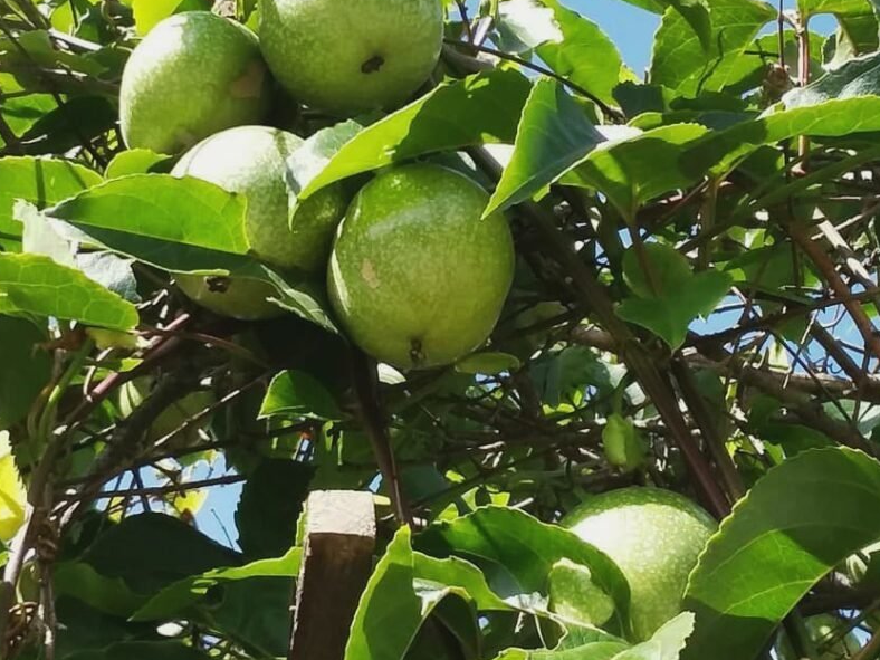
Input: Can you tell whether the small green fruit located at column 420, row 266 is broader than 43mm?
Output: yes
